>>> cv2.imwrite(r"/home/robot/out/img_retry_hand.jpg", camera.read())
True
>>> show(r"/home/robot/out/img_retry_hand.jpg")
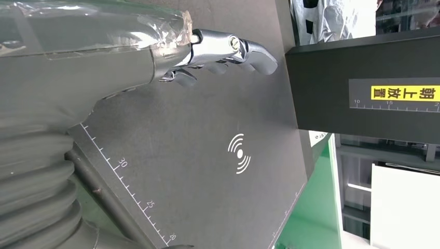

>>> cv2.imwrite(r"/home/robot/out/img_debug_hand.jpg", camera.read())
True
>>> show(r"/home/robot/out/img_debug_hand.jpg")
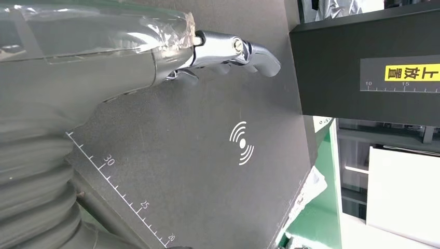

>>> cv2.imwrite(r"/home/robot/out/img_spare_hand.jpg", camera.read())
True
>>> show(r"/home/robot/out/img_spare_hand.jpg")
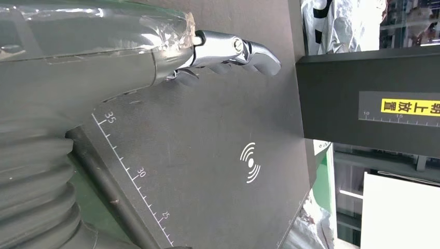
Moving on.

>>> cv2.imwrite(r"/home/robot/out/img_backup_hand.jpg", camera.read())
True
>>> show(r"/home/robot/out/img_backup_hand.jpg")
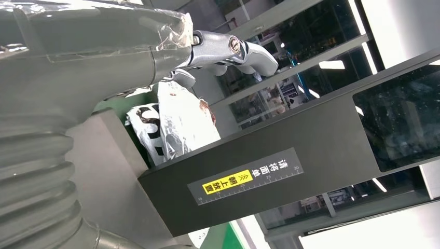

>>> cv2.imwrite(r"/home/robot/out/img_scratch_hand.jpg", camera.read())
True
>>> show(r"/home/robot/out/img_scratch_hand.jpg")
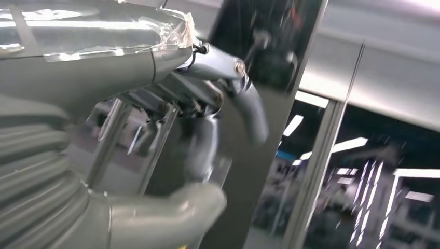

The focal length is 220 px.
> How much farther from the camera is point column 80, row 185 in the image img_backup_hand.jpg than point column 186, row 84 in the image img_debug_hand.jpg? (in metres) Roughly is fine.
0.12
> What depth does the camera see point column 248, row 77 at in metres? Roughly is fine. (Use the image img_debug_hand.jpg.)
0.25
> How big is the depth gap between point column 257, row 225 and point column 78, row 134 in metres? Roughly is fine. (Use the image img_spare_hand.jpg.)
0.17
